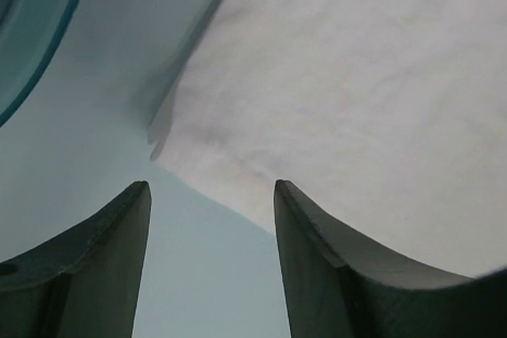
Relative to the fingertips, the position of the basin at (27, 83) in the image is higher.
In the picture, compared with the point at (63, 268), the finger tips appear higher.
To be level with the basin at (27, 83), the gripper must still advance 4.1 cm.
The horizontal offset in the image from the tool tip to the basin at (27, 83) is 7.2 cm left.
